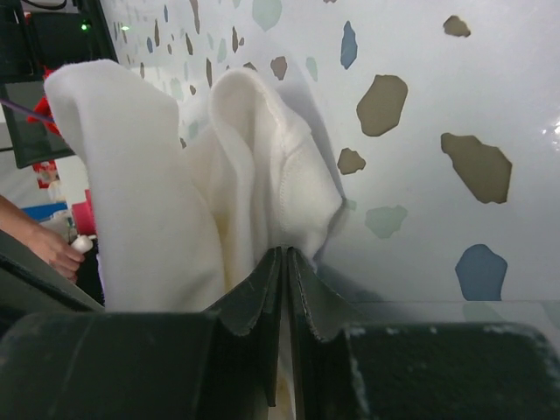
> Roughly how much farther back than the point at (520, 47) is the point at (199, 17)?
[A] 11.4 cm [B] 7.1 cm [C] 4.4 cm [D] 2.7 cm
A
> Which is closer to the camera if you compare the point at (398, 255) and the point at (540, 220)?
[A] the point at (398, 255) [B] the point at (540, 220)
B
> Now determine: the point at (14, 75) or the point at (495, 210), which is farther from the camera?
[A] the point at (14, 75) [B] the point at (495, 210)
A
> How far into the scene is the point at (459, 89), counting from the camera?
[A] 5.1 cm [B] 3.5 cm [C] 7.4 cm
C
